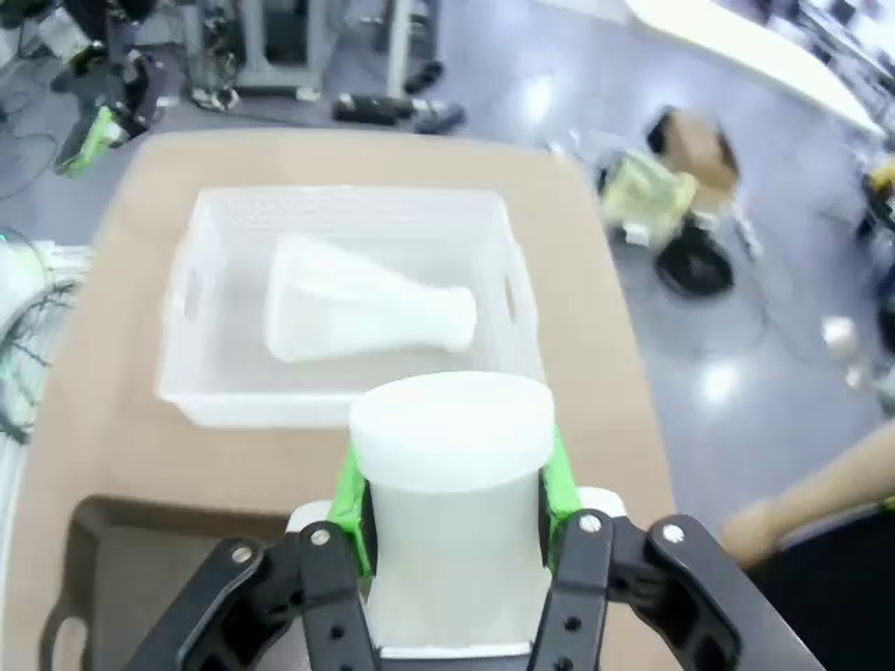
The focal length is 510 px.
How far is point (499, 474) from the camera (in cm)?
11.3
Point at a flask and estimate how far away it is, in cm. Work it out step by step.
Position in the image: (350, 308)
Edge pixels: (267, 298), (474, 298)
Size in the image = 474 - 267 = 207 px
True size ~ 17.0 cm
Depth = focal length * true size / size in the image = 510 * 17.0 / 207 = 41.9 cm
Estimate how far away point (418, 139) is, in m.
0.624
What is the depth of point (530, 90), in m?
2.375
